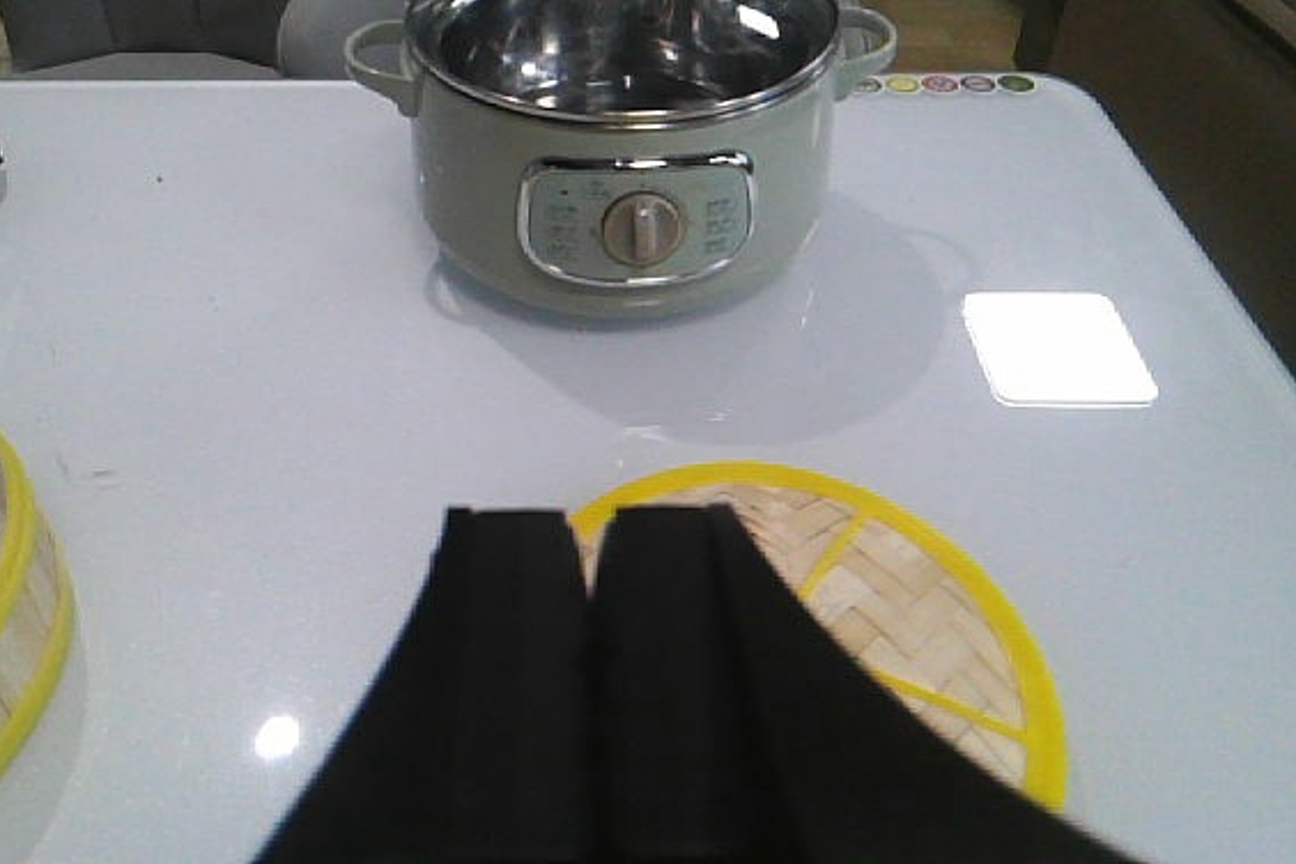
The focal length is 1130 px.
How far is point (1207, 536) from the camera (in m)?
0.522
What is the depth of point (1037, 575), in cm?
50.5
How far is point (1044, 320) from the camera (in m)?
0.641
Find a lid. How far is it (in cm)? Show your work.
Pixel: (619, 19)
Opposite edges: (410, 11), (835, 11)
Apparent size = 835 - 410 = 425 px
True size ≈ 23.2 cm
Distance from the camera = focal length * true size / apparent size = 1130 * 23.2 / 425 = 61.7 cm
